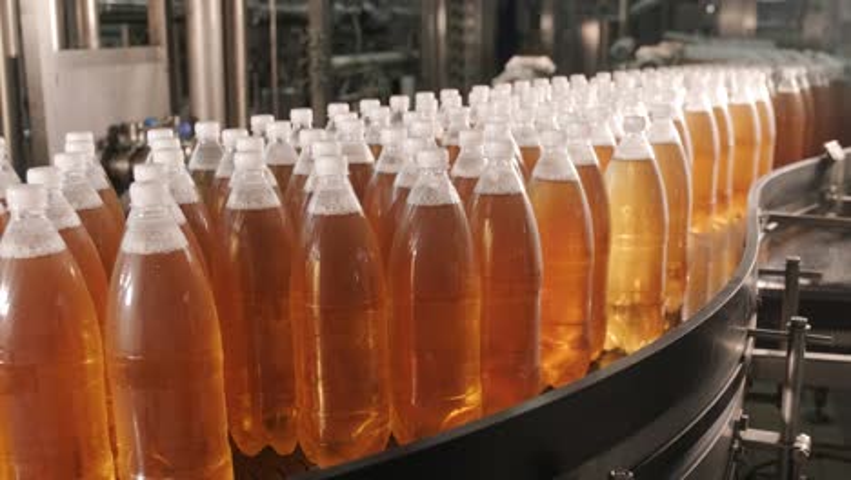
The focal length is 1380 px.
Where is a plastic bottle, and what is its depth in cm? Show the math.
Position in the image: (335, 324)
Edge pixels: (335, 157), (346, 459)
Size in the image = √((346 - 335)² + (459 - 157)²) = 302 px
True size ≈ 31.0 cm
Distance = focal length × true size / size in the image = 1380 × 31.0 / 302 = 141.7 cm
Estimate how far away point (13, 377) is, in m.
1.291
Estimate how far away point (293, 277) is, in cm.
144.3
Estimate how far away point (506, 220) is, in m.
1.524
